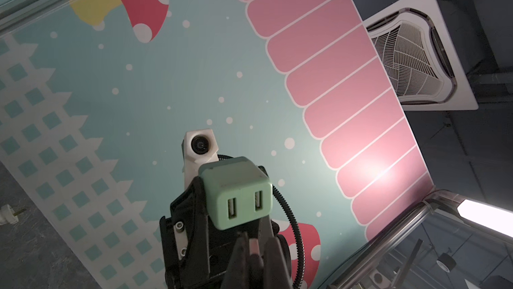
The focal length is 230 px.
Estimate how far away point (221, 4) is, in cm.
59.9
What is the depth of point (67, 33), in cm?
53.3
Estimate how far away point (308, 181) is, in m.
0.662
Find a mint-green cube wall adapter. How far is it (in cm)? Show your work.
Position in the image: (237, 192)
Edge pixels: (231, 160), (245, 222)
Span in pixels = √((245 − 231)² + (222 − 160)²) = 64 px
Actual span ≈ 4.5 cm
Distance = focal length × actual span / span in pixels = 230 × 4.5 / 64 = 16.2 cm
